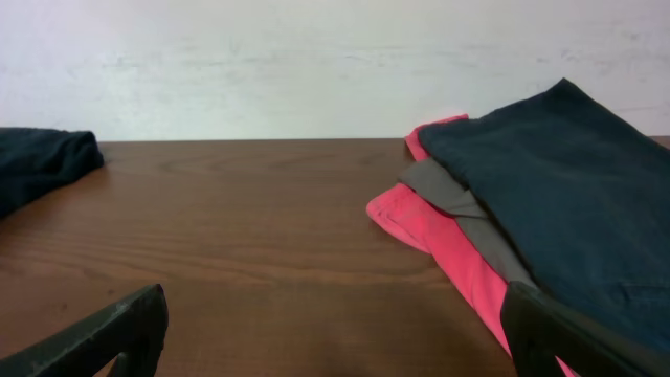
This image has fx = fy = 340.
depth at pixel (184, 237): 39.2 centimeters
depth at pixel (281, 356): 26.0 centimeters
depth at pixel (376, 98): 57.3 centimeters
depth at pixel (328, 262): 34.8 centimeters
